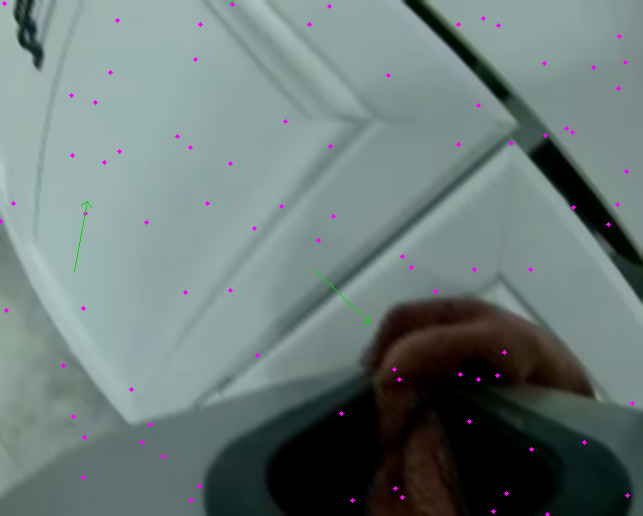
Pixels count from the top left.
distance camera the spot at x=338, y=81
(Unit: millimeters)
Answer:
95
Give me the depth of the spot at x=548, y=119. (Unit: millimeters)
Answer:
71
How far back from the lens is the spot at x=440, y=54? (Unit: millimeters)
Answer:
77
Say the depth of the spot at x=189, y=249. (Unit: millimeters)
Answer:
165
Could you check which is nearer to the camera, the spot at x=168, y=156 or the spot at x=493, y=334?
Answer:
spot at x=493, y=334
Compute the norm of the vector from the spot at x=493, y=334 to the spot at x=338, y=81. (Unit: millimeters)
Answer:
94
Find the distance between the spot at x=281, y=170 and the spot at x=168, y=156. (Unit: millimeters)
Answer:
67
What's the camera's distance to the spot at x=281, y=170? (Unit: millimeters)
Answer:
119
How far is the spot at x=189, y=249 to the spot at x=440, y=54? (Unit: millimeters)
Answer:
144
